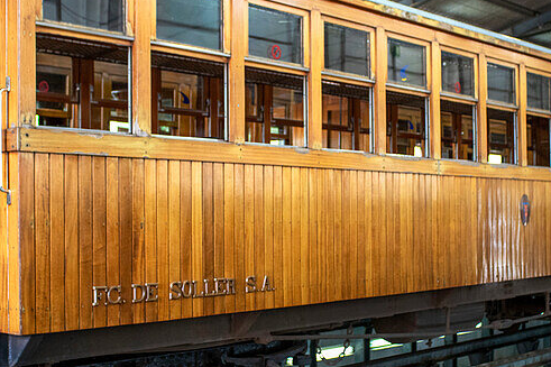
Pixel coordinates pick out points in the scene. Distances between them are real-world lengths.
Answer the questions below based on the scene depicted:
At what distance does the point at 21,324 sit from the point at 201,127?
3.61 metres

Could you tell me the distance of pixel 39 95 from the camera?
5175mm

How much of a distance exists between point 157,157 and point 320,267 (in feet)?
5.24

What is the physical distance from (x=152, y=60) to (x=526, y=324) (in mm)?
10351

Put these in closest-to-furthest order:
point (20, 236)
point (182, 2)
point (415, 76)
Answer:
point (20, 236)
point (182, 2)
point (415, 76)

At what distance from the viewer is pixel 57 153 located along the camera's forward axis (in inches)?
176

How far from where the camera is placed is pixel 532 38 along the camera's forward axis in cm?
2448

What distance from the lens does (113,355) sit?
519 cm

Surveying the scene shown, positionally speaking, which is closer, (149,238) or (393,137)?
(149,238)

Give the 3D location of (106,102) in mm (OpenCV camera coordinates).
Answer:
(-1297, -618, 6656)

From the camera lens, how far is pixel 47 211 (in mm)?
4430

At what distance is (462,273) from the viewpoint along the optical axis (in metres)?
7.39

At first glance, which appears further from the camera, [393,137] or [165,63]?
[393,137]

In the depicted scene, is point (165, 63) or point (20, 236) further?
point (165, 63)

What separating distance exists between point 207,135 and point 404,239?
1.74 meters

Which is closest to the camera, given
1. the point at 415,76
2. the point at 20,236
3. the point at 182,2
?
the point at 20,236

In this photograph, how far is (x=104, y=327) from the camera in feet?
15.5

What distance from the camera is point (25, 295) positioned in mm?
4345

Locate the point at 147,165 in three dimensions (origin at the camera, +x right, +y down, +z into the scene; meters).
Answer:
(-0.72, -0.10, 4.88)

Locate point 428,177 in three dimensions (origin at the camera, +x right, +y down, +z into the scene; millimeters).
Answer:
(1228, -45, 7045)

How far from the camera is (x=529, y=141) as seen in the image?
29.7 ft

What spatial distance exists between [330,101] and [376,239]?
246cm

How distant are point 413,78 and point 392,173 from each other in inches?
32.0
